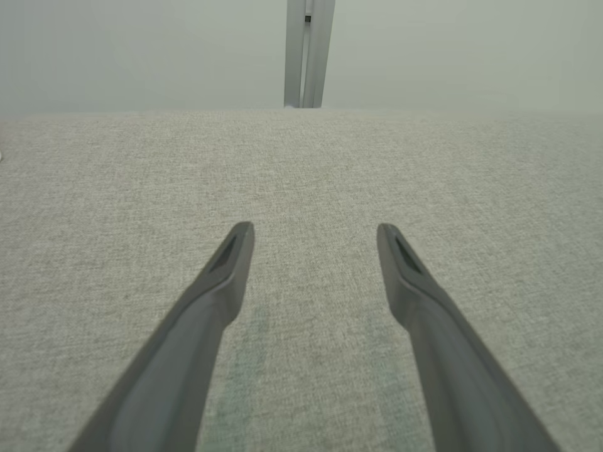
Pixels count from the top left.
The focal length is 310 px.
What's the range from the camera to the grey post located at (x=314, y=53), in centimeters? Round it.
Depth: 55 centimeters.
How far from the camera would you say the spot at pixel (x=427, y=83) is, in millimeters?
The camera is 632 millimeters from the spot at pixel (x=427, y=83).
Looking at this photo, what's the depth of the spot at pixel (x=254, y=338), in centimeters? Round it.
Looks like 12 centimeters.
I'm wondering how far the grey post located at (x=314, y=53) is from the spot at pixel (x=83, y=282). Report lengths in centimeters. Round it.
Roughly 55 centimeters in a straight line.
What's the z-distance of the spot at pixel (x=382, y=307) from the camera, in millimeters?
I'd estimate 137 millimeters.
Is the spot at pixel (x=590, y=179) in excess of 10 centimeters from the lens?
Yep
